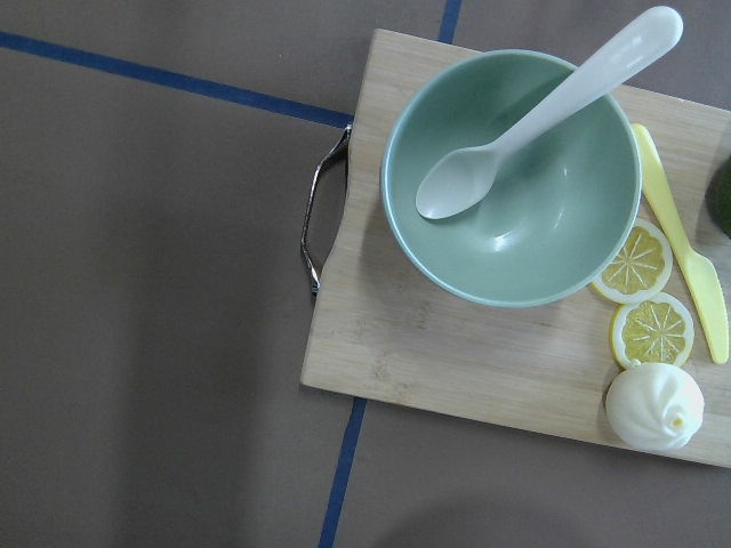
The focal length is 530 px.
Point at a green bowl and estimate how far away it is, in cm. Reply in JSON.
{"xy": [554, 219], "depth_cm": 32.0}
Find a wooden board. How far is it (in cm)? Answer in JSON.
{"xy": [394, 339], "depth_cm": 35.1}
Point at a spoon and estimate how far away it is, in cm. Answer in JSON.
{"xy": [460, 179], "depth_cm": 31.5}
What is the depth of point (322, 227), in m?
0.356
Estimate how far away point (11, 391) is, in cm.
35.0
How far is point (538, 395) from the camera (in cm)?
35.9
